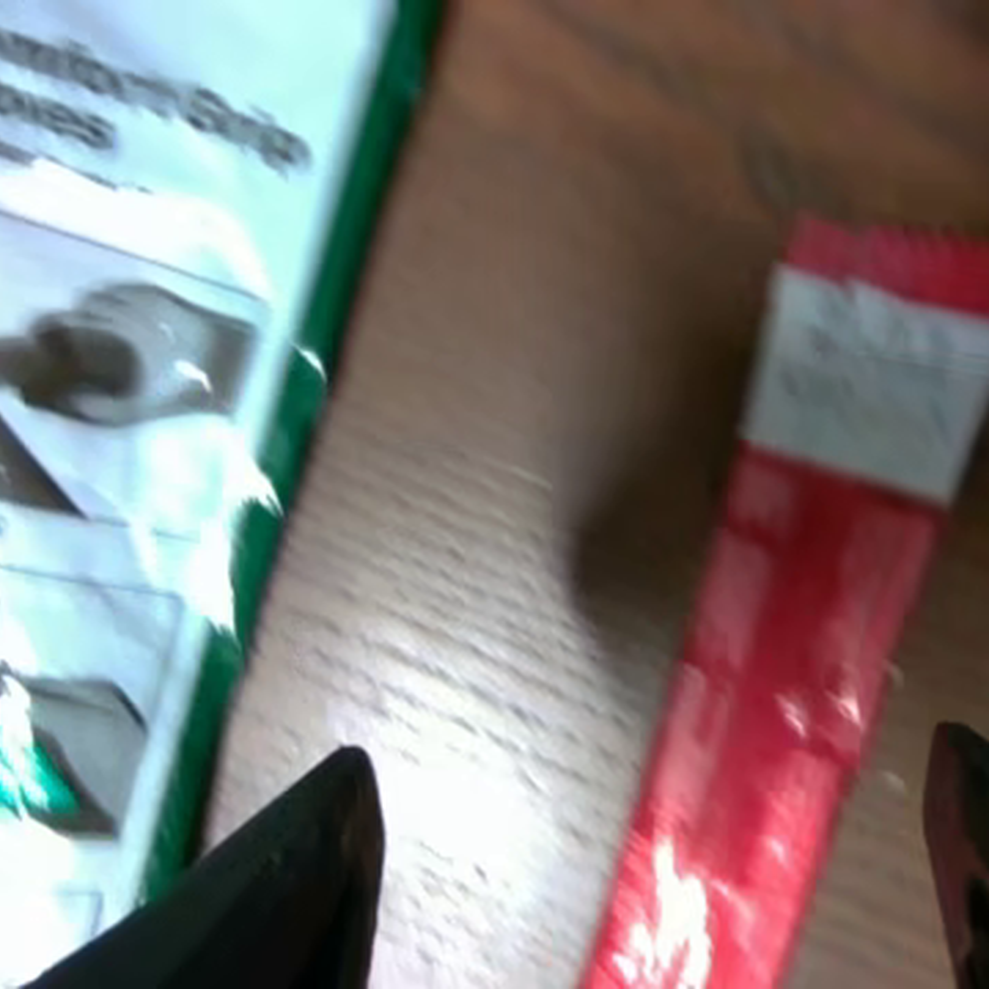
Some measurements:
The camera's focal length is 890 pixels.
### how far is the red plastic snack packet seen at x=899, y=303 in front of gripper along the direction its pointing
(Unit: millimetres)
Something like 50mm.

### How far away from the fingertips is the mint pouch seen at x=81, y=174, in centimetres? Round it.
About 11cm from the mint pouch seen at x=81, y=174.

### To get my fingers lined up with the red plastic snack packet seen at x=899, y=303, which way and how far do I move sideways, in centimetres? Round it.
Approximately 4cm right.

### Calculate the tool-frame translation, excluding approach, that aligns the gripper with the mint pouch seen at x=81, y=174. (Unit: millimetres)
It's 76mm left and 60mm up.

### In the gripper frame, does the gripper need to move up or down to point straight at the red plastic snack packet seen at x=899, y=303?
It's up.

